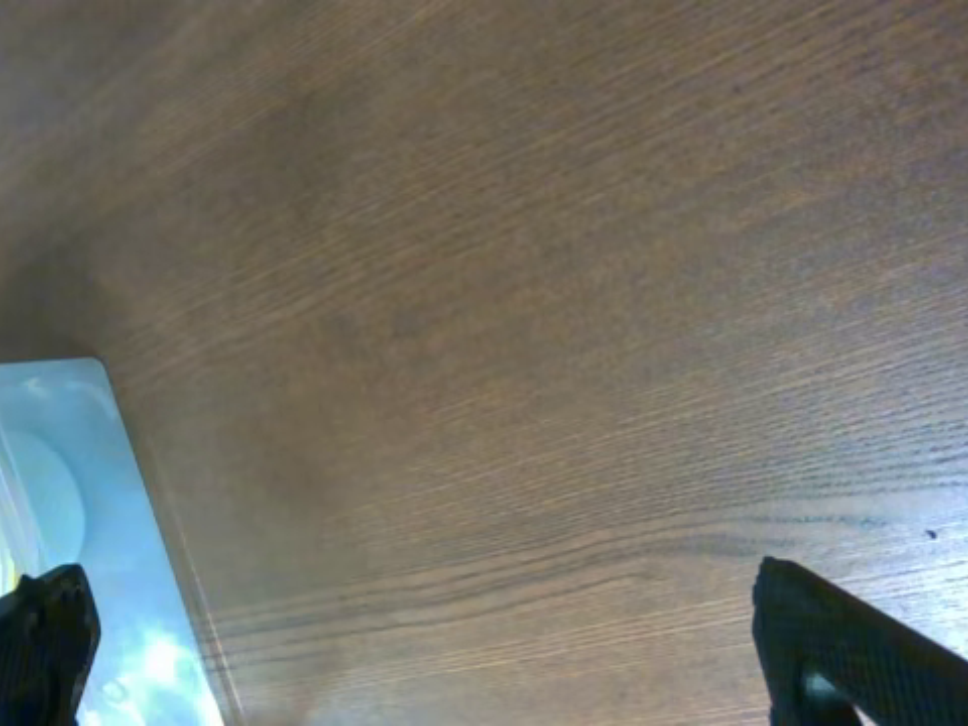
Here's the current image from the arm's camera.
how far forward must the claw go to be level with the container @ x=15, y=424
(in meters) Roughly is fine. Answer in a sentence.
Along the gripper's pointing direction, the container @ x=15, y=424 lies ahead of the fingertips by 0.20 m.
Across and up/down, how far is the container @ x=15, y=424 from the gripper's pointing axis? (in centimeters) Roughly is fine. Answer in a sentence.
The sideways and vertical offset from the gripper's axis to the container @ x=15, y=424 is 19 cm left and 9 cm down.
